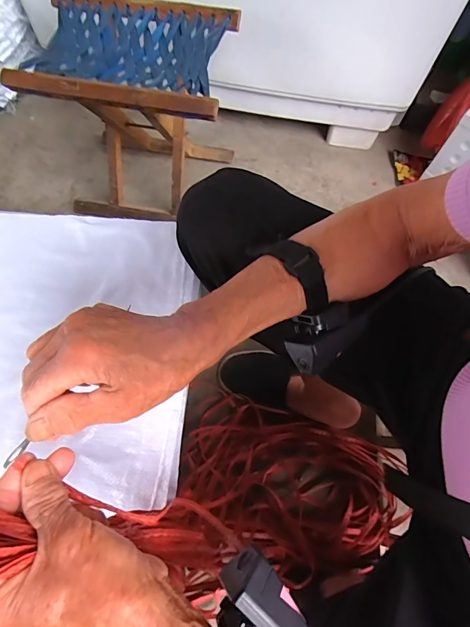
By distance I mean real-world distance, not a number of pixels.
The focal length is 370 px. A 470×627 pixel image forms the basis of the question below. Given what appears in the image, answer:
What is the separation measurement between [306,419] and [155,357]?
0.441 m

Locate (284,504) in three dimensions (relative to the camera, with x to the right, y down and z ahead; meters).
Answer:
(0.076, 0.292, 0.575)

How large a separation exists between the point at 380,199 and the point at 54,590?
0.333m

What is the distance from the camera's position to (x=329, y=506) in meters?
0.586

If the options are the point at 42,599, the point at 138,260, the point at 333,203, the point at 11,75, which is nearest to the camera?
the point at 42,599

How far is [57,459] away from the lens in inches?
9.17

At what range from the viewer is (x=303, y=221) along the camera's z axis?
337 millimetres

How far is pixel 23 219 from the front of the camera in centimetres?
46.4

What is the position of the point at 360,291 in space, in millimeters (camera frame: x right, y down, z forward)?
(106, -19, 316)

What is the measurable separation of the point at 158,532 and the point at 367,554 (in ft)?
1.362

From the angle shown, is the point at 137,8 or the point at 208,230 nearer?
the point at 208,230

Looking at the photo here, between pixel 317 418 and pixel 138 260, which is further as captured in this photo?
pixel 317 418

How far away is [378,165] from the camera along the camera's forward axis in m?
0.841

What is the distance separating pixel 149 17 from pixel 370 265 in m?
0.566

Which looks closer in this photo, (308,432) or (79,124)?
(308,432)

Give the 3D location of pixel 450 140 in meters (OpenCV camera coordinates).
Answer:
(0.414, -0.333, 0.726)

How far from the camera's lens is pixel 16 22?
76.7cm

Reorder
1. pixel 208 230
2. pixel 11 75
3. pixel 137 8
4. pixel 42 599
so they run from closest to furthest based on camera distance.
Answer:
pixel 42 599, pixel 208 230, pixel 11 75, pixel 137 8

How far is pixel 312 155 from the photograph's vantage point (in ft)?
2.753

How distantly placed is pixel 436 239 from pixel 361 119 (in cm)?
59.5

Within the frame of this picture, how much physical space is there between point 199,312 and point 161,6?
0.579 metres

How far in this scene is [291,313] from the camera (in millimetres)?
295

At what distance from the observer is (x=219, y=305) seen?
0.270 meters
